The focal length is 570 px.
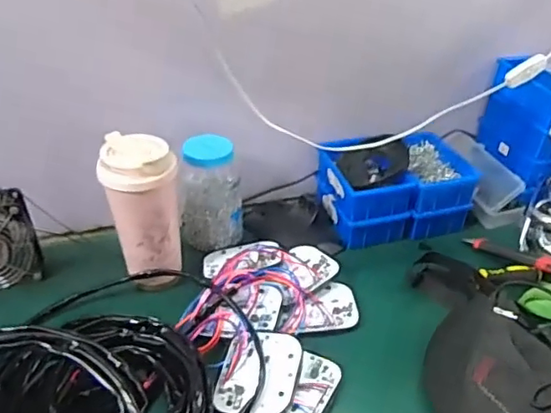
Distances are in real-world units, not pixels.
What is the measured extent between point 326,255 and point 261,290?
11.2cm

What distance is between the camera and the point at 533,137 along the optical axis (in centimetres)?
83.8

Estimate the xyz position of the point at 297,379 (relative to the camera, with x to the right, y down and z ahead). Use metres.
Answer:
(0.025, 0.189, 0.597)

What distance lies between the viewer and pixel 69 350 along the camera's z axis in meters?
0.52

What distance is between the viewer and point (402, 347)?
649 mm

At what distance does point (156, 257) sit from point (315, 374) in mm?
248

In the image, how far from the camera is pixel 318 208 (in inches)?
34.81

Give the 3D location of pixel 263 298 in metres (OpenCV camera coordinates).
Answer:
(-0.013, 0.118, 0.705)

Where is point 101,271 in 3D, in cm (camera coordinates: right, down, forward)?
(-24.4, 9.6, 81.7)

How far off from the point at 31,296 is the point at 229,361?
0.31m

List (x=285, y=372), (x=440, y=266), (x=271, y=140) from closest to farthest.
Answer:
(x=285, y=372) < (x=440, y=266) < (x=271, y=140)

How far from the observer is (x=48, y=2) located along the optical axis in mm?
846

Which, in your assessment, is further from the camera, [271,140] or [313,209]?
[271,140]

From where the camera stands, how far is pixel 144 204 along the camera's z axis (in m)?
0.67

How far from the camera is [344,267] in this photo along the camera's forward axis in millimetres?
797

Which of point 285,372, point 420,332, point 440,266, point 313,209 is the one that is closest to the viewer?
point 285,372

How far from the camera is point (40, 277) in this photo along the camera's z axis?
0.78m

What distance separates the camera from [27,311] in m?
0.75

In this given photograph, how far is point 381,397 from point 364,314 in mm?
131

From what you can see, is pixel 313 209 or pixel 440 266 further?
pixel 313 209

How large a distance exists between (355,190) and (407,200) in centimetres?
8.4

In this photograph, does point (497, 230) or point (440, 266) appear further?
point (497, 230)

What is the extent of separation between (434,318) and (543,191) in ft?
0.97
